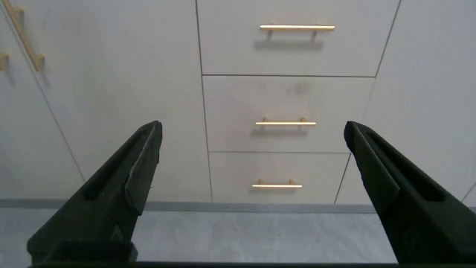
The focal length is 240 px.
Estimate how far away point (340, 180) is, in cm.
80.0
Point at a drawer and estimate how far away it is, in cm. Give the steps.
Location: (243, 50)
Edge pixels: (200, 38), (387, 38)
Apparent size = 387 − 200 = 187 px
Actual size ≈ 41.9 cm
Distance = focal length × actual size ÷ apparent size = 240 × 41.9 ÷ 187 = 53.8 cm
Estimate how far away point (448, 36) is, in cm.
54.5
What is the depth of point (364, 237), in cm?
82.3
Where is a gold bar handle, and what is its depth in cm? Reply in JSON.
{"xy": [37, 58], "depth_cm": 55.5}
